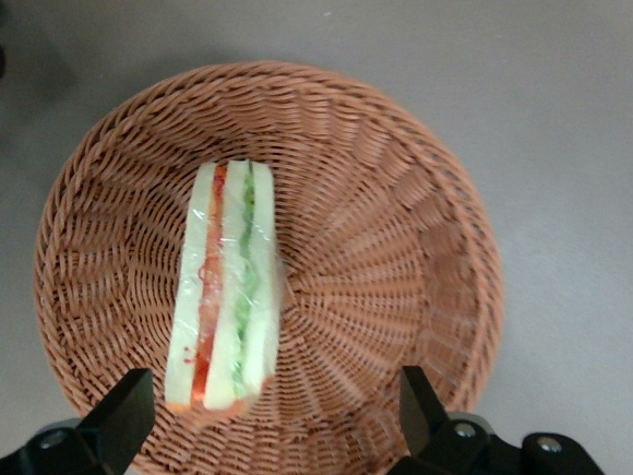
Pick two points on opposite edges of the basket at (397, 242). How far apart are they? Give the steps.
Actual size ≈ 29.0 cm
Opposite edges: (34, 276), (500, 276)
Size in pixels = 500 - 34 = 466 px
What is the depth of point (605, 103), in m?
0.286
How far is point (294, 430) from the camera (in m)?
0.320
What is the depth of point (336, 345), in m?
0.305
